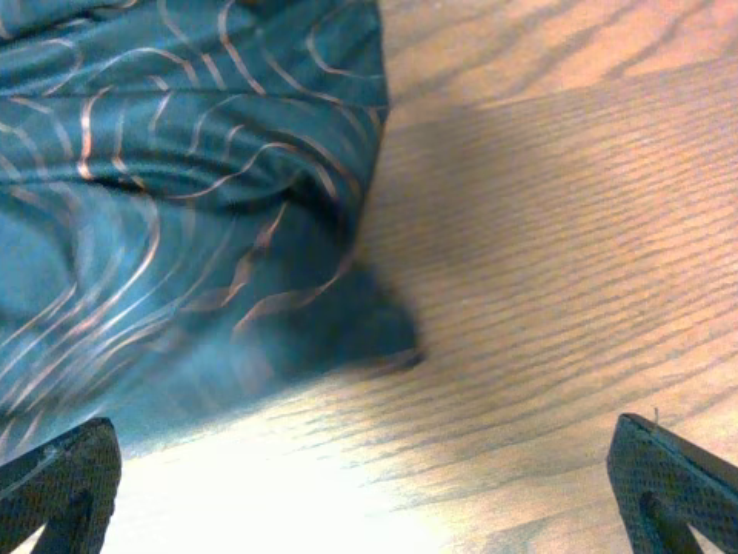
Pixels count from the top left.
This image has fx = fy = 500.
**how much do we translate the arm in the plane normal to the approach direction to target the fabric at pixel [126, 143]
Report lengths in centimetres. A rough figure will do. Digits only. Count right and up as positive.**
[-11, +3]

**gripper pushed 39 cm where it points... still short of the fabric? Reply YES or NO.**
NO

